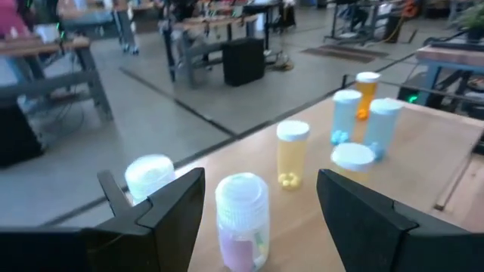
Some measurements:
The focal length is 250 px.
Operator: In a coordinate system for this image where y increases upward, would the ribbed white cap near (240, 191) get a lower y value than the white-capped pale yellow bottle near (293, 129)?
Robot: yes
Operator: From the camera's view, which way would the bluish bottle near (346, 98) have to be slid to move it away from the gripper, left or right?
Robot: right
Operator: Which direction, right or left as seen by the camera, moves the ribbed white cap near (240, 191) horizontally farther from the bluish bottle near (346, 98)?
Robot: left
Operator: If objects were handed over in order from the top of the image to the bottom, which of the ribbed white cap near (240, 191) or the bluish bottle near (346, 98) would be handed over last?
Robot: the ribbed white cap
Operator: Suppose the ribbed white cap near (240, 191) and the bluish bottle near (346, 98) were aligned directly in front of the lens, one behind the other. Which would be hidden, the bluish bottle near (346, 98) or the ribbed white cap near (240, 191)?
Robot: the bluish bottle
